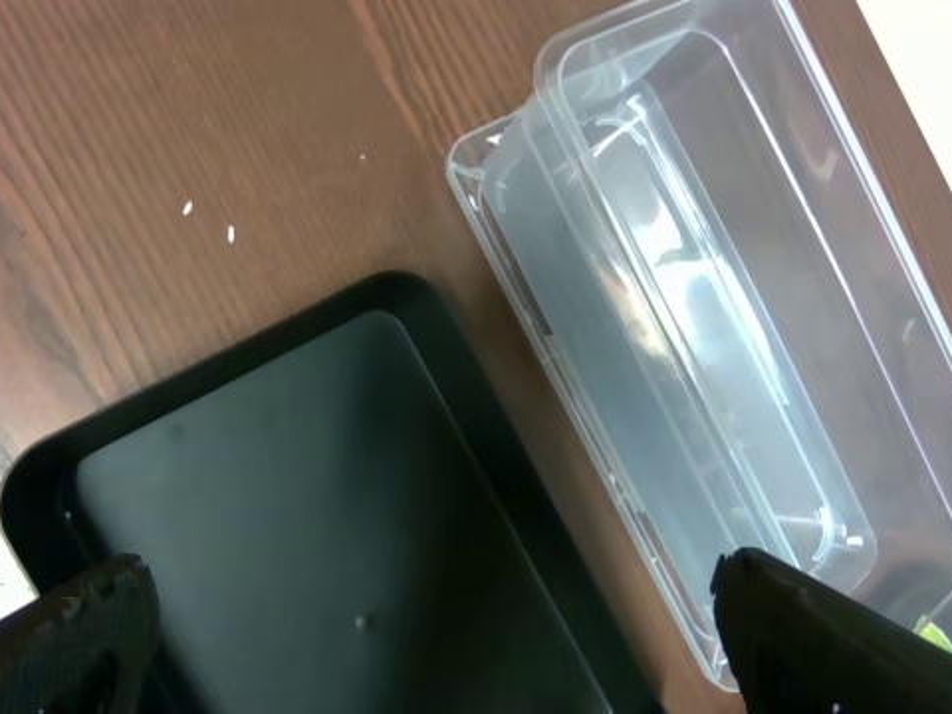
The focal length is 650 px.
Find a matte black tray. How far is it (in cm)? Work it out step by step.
Pixel: (310, 476)
Edges: (151, 677), (537, 477)
Size in pixels = √((537 − 151)² + (677 − 477)²) = 435 px
Actual size ≈ 18.9 cm
Depth = focal length × actual size / size in pixels = 650 × 18.9 / 435 = 28.2 cm
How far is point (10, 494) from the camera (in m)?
0.234
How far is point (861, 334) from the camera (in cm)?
31.5
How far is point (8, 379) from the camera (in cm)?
26.2
